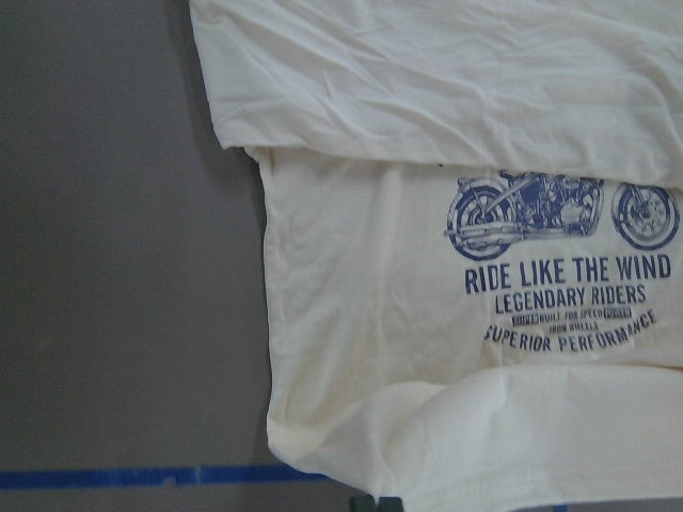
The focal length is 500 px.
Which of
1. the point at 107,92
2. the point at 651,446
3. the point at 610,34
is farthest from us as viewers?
the point at 610,34

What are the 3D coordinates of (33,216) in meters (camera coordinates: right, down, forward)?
(-0.181, -0.025, 0.291)

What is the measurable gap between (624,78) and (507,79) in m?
0.09

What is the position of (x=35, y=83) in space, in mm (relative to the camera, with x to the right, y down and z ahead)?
(-181, -104, 292)

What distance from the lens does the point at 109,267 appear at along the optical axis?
299 mm

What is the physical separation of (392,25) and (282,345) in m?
0.22

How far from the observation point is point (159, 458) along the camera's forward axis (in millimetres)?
296

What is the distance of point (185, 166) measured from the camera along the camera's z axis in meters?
0.31

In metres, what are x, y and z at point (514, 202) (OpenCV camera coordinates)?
(0.120, -0.040, 0.346)

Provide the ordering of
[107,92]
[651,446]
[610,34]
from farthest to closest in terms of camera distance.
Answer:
[610,34]
[107,92]
[651,446]

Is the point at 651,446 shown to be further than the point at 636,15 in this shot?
No

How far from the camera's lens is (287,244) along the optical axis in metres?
0.32

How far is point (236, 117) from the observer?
301mm

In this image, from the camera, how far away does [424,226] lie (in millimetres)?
334

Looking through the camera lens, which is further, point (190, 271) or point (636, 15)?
point (636, 15)

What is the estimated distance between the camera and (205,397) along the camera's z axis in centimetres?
30.5

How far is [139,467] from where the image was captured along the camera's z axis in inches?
11.75

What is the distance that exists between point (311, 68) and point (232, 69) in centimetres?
4.9

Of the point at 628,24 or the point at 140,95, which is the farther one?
the point at 628,24

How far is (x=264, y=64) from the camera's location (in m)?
0.30

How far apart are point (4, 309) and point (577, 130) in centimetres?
38.6

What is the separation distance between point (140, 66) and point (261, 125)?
0.08 metres

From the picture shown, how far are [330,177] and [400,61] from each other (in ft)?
0.29
